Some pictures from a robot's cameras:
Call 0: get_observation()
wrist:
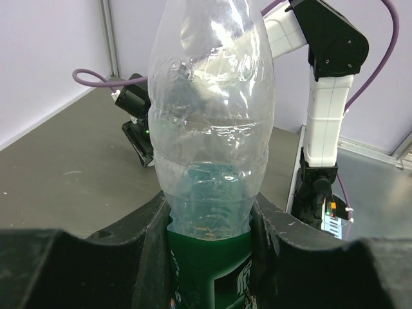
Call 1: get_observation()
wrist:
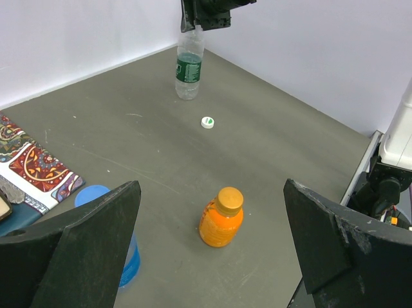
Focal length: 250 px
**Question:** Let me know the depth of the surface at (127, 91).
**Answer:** ~683mm

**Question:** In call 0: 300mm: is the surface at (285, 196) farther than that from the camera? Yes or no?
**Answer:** Yes

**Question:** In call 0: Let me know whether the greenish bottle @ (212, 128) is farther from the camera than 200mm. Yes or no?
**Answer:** No

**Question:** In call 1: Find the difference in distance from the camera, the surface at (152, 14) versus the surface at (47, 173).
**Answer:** ~322mm

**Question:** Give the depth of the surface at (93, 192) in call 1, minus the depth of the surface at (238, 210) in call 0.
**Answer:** 132mm

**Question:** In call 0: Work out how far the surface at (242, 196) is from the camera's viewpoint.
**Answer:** ~95mm

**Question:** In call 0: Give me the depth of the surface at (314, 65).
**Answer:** ~361mm

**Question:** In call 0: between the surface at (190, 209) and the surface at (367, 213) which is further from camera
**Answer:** The surface at (367, 213)

